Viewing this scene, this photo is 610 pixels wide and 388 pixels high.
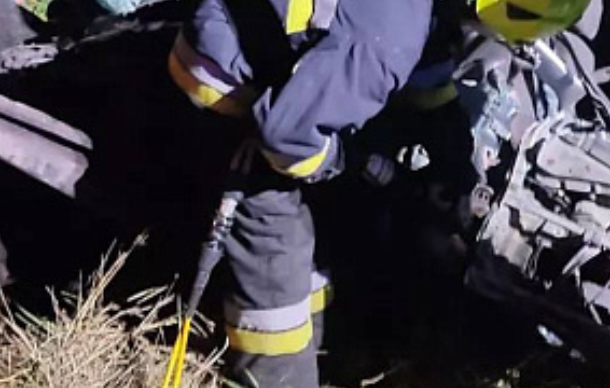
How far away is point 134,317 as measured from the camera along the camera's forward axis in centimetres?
358

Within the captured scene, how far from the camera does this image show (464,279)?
3403mm

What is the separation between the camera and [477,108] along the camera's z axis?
335 cm

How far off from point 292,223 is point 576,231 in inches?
30.4

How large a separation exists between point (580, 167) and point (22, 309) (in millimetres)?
1714

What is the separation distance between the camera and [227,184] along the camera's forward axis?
3.08 m

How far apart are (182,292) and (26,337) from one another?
0.49m

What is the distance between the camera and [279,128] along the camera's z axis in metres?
2.75

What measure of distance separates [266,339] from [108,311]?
22.7 inches

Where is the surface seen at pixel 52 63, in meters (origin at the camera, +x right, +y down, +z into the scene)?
(-0.78, -0.41, 3.60)

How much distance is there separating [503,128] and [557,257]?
40 centimetres

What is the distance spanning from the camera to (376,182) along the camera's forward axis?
10.5 feet

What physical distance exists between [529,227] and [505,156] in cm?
25

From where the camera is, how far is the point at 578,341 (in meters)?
3.28

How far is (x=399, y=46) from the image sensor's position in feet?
9.10

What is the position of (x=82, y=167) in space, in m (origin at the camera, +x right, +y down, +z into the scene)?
(-0.63, -0.08, 3.30)

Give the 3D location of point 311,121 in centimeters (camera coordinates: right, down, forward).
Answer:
(2, -17, 275)

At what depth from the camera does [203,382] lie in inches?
135
